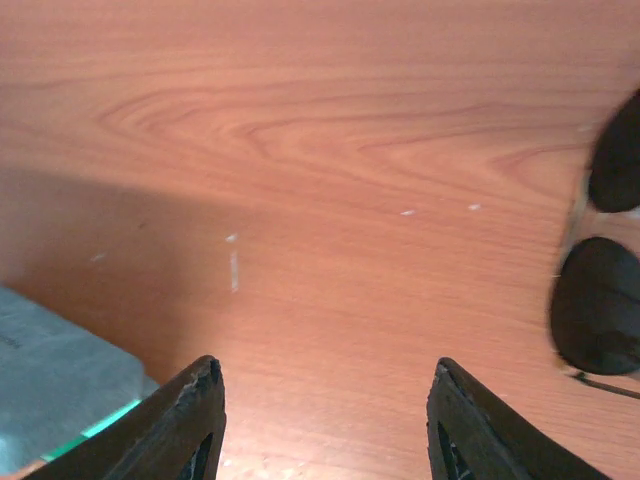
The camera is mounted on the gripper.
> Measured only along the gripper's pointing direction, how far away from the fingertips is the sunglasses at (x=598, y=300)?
Still 8.0 cm.
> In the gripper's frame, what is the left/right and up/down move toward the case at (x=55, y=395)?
The alignment correction needed for the case at (x=55, y=395) in the tool frame is 10.9 cm left and 5.5 cm down.
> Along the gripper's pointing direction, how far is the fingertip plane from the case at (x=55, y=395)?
Approximately 3.8 cm.
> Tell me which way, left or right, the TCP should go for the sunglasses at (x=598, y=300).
Going by the photo, right.
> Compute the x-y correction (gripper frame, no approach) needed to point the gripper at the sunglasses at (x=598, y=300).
Move the gripper 12.9 cm right and 3.8 cm down.
